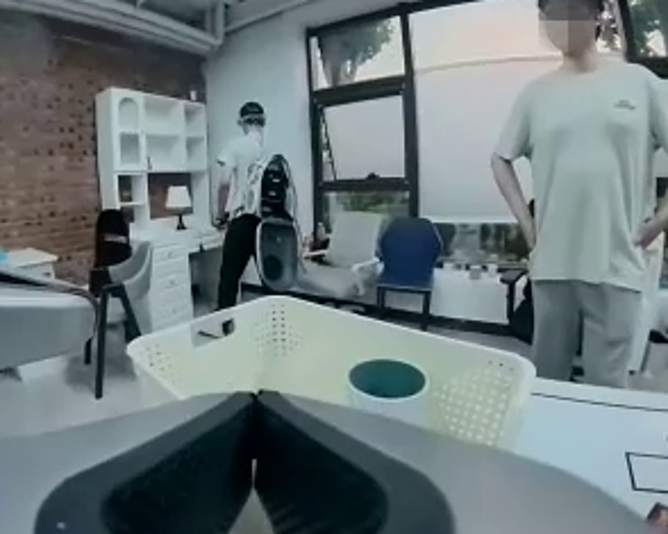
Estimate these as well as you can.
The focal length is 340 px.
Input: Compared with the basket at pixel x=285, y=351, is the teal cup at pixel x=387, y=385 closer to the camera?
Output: yes
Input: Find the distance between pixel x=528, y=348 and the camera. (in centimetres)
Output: 225.2 cm
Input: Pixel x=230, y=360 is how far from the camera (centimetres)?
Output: 46.2 cm
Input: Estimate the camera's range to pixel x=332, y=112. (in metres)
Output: 2.967 m
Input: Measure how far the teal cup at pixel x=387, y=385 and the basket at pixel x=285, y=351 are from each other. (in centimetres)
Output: 19.1 cm
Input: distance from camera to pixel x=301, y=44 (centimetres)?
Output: 273.7 cm
